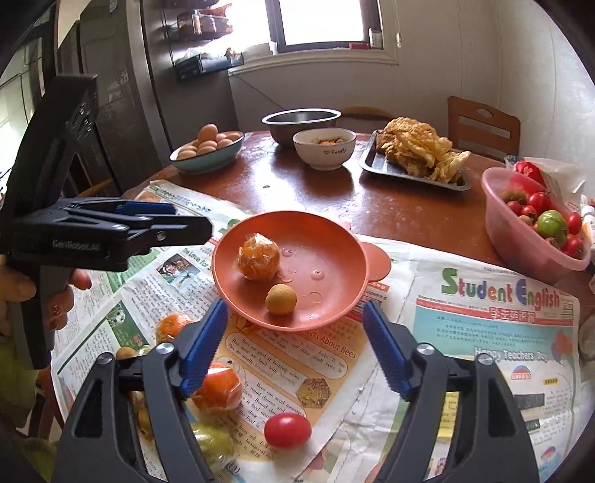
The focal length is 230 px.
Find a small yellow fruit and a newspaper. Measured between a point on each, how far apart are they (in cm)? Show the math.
Small yellow fruit: at (282, 297), depth ≈ 17.7 cm
Newspaper: at (463, 305), depth ≈ 16.8 cm
Offset across the image ≈ 17.2 cm
Depth offset = 17.7 - 16.8 = 0.9 cm
Distance = √(offset across the image² + depth offset²) = √(17.2² + 0.9²) = 17.2 cm
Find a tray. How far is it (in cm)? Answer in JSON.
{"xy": [372, 161], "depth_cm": 41.0}
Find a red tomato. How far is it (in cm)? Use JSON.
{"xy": [286, 430], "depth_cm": 10.4}
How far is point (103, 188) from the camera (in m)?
0.815
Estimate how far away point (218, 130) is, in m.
1.038
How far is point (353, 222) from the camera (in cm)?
27.9
